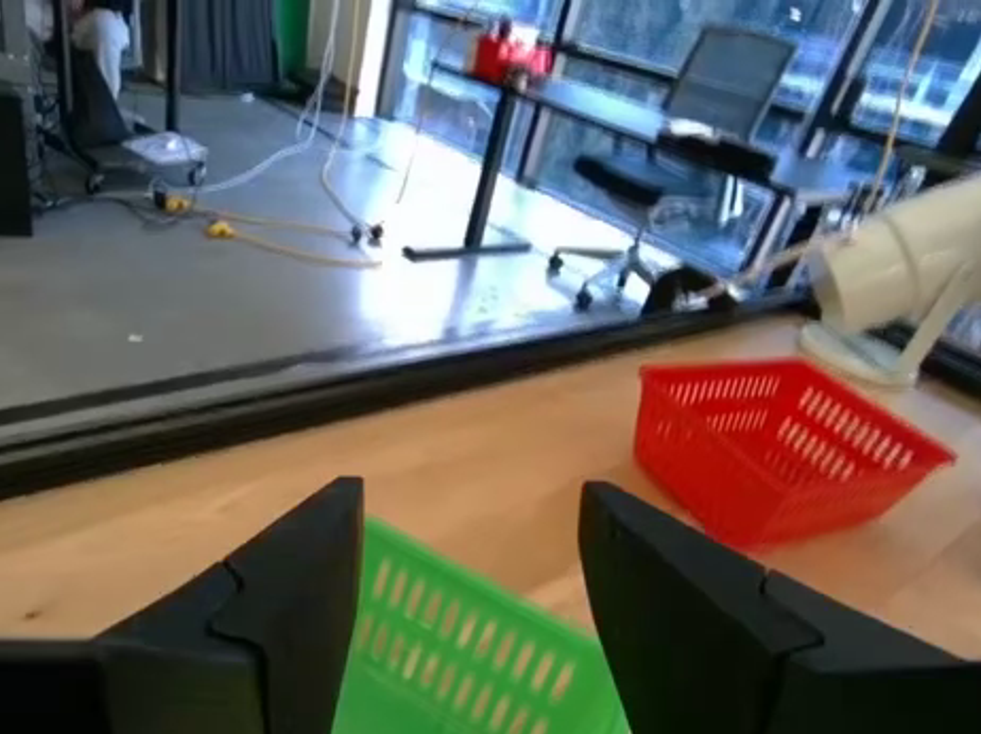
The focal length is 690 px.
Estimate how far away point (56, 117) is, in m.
3.024
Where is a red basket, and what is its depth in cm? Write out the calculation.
Pixel: (835, 448)
Endpoints: (640, 460), (935, 443)
Size in the image = sqrt((935 - 640)**2 + (460 - 443)**2) = 295 px
True size ~ 17.0 cm
Depth = focal length * true size / size in the image = 690 * 17.0 / 295 = 39.8 cm
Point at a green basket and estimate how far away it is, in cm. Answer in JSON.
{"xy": [476, 682], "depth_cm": 24.1}
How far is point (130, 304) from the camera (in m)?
2.211
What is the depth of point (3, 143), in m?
2.293
